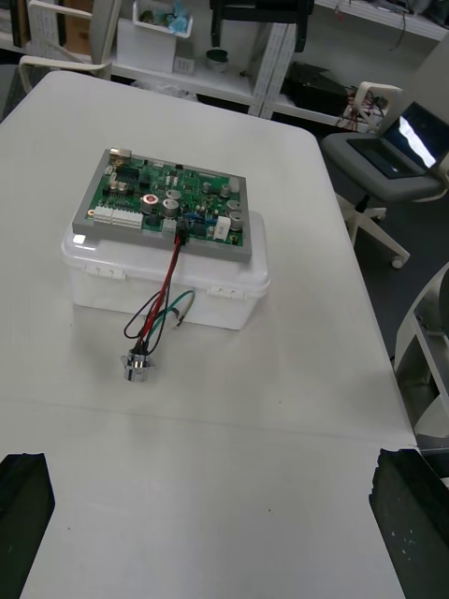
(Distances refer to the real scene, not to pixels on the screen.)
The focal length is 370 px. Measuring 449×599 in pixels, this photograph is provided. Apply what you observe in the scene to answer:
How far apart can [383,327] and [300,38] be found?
138.8 cm

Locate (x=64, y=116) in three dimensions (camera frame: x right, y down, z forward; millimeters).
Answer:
(-346, -400, 801)

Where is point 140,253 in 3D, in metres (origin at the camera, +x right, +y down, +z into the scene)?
(-0.090, -0.050, 0.409)

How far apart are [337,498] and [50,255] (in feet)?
1.60

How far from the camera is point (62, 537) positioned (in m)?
0.32

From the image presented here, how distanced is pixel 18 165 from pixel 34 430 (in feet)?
1.64

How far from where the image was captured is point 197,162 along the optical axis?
800 millimetres

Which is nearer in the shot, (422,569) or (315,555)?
(422,569)

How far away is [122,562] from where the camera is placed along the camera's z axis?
12.55 inches

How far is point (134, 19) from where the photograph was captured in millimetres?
2303

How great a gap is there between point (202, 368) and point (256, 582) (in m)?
0.22

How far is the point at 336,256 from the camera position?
0.69 metres

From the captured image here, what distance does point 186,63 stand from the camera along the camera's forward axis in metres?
2.56

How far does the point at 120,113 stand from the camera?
0.87 metres

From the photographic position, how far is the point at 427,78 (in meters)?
1.67

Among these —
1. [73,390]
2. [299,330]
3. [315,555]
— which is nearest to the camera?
[315,555]

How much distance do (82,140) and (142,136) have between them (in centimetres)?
13.5

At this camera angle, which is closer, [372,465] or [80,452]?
[80,452]

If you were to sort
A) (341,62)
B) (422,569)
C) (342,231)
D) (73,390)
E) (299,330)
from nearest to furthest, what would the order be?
(422,569)
(73,390)
(299,330)
(342,231)
(341,62)

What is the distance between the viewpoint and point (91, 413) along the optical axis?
0.40 meters

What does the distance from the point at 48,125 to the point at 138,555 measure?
0.79 m

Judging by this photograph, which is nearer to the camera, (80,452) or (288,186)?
(80,452)

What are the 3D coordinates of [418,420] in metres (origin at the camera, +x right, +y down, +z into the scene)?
(0.252, 0.157, 0.466)
